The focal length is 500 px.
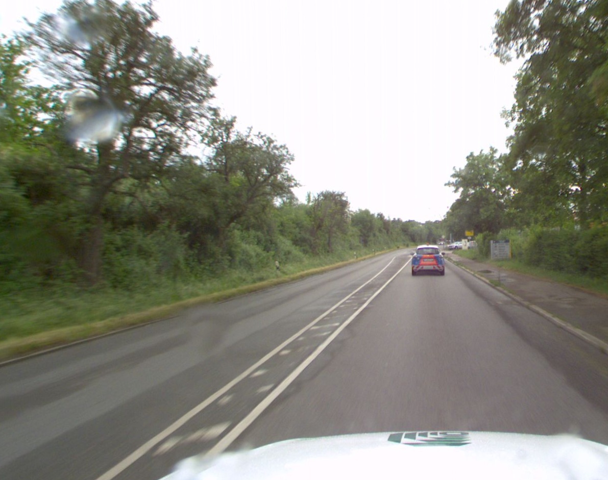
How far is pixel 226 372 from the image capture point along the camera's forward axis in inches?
257

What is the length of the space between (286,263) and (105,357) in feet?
98.4

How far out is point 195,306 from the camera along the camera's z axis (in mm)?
15002

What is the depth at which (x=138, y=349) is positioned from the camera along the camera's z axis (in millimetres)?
9041

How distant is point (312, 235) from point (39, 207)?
1233 inches

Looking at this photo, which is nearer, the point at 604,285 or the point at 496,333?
the point at 496,333

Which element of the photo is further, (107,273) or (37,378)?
(107,273)

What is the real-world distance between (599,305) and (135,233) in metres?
18.0

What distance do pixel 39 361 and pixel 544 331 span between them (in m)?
8.06

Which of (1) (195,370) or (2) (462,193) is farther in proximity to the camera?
(2) (462,193)

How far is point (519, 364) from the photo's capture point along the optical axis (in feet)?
18.8

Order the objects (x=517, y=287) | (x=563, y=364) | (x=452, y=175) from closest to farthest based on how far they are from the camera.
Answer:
(x=563, y=364), (x=517, y=287), (x=452, y=175)

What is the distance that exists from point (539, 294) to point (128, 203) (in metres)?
17.6

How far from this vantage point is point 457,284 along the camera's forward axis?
1802cm

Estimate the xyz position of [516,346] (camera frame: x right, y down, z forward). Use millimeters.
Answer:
(3138, 1557, 6799)

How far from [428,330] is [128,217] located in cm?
1767

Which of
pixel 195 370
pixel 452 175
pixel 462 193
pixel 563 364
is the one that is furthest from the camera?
pixel 452 175

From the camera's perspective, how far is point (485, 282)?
18135mm

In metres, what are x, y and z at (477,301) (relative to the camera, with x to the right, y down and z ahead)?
(4.67, 1.62, 12.56)

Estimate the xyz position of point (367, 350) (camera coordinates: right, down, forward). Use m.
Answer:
(0.97, 1.59, 7.17)

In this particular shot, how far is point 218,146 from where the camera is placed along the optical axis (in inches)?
1130

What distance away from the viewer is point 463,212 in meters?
41.5

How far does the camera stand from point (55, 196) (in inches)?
809
